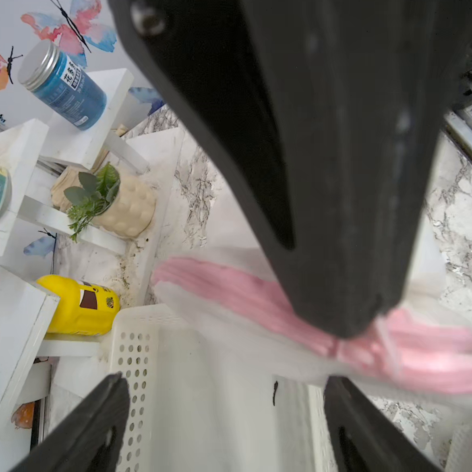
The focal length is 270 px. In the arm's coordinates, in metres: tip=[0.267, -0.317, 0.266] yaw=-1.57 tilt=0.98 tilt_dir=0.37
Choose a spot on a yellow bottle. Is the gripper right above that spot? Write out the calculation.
Yellow bottle: pixel (90, 305)
Where the gripper would land: (332, 371)
Error right in the picture ≈ -0.310 m
Error up in the picture ≈ 0.081 m
Picture right, in the arm's axes = (cos(yaw), sin(yaw)) = (cos(-1.57), sin(-1.57)) = (0.001, -1.000)
Picture up, in the arm's axes = (-sin(yaw), cos(yaw)) = (1.000, 0.001)
Move = error right · picture right + error up · picture up = -0.310 · (0.001, -1.000) + 0.081 · (1.000, 0.001) = (0.081, 0.310) m
Target = tip + move = (0.267, -0.317) + (0.081, 0.310) = (0.348, -0.007) m
Distance to move = √(0.081² + 0.310²) = 0.320 m
Lined up (within 0.02 m)? 0.320 ≥ 0.02, so no
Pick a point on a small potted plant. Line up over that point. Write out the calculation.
Small potted plant: pixel (114, 202)
Where the gripper would land: (332, 371)
Error right in the picture ≈ -0.269 m
Error up in the picture ≈ 0.220 m
Picture right, in the arm's axes = (cos(yaw), sin(yaw)) = (cos(-1.57), sin(-1.57)) = (0.001, -1.000)
Picture up, in the arm's axes = (-sin(yaw), cos(yaw)) = (1.000, 0.001)
Move = error right · picture right + error up · picture up = -0.269 · (0.001, -1.000) + 0.220 · (1.000, 0.001) = (0.220, 0.269) m
Target = tip + move = (0.267, -0.317) + (0.220, 0.269) = (0.487, -0.048) m
Distance to move = √(0.220² + 0.269²) = 0.348 m
Lined up before the move (within 0.02 m)? 0.348 ≥ 0.02, so no
